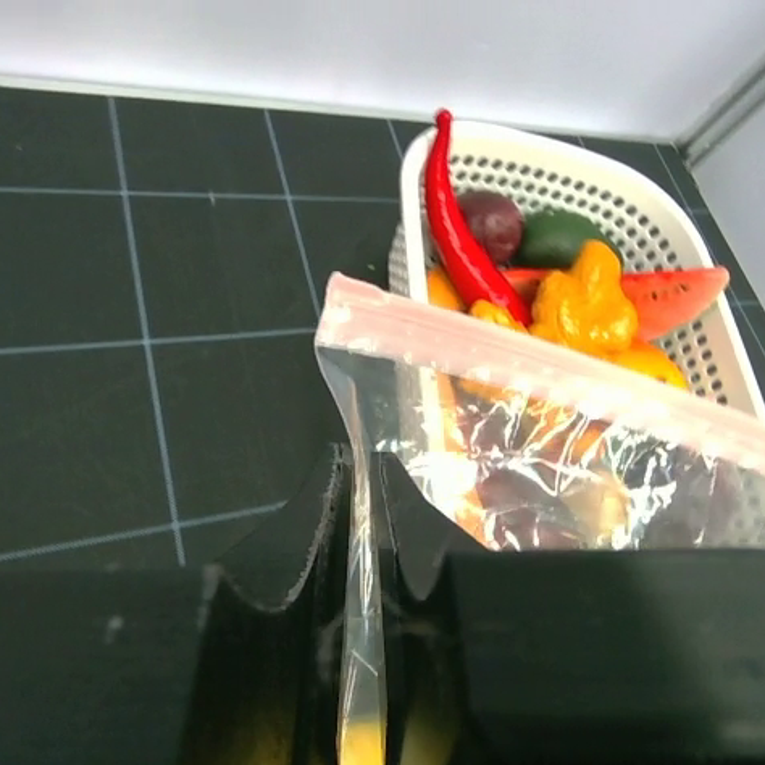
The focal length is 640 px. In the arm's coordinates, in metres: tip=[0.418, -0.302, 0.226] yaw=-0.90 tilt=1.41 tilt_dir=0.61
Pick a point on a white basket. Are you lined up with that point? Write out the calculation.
White basket: at (539, 170)
Going straight down, the gripper lands at: (218, 620)
Gap right in the image ≈ 0.179 m
Gap up in the image ≈ 0.303 m
Image right, in the arm's axes = (cos(yaw), sin(yaw)) = (cos(-0.90), sin(-0.90)) = (0.622, -0.783)
Image up, in the arm's axes = (-sin(yaw), cos(yaw)) = (0.783, 0.622)
Move = gap right * image right + gap up * image up = 0.179 * (0.622, -0.783) + 0.303 * (0.783, 0.622) = (0.349, 0.048) m
Goal = tip + move = (0.418, -0.302) + (0.349, 0.048) = (0.767, -0.254) m
Length of the move = sqrt(0.349^2 + 0.048^2) = 0.352 m
Lined up (within 0.02 m)? 0.352 >= 0.02, so no
